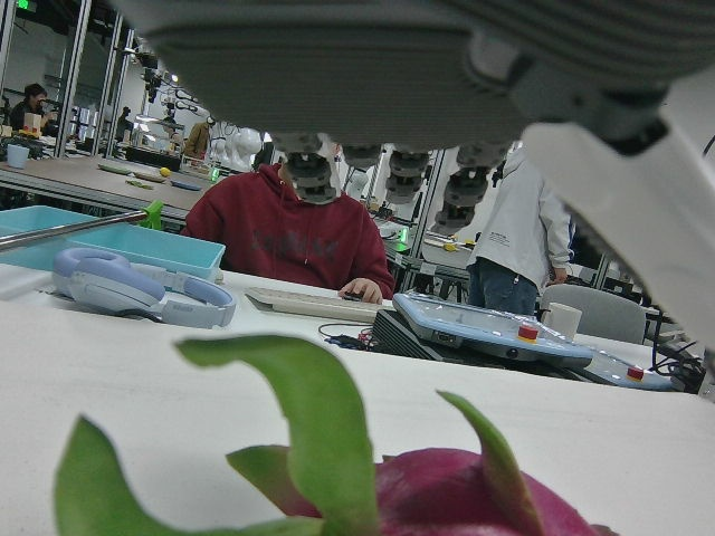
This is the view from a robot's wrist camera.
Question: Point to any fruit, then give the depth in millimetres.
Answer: column 447, row 491, 162 mm

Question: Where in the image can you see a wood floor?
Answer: No wood floor in this image

